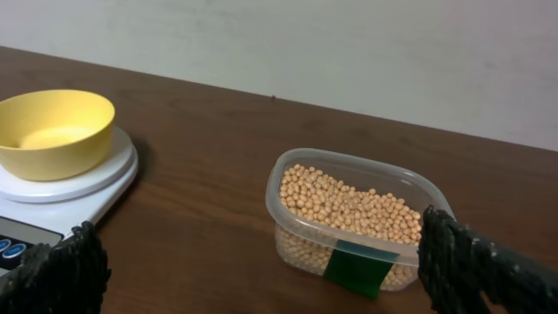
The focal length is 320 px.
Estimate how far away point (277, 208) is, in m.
0.253
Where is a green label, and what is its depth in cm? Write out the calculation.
Position in the image: (356, 271)
Endpoints: (331, 254), (385, 276)
Size in the image = √((385 - 331)² + (276 - 254)²) = 58 px
True size ≈ 4.6 cm
Depth = focal length × true size / size in the image = 320 × 4.6 / 58 = 25.4 cm
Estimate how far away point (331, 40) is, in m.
0.541
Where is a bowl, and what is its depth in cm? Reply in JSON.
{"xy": [44, 130], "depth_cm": 34.2}
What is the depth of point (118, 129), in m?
0.385
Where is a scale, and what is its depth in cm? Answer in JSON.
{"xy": [9, 213], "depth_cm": 27.8}
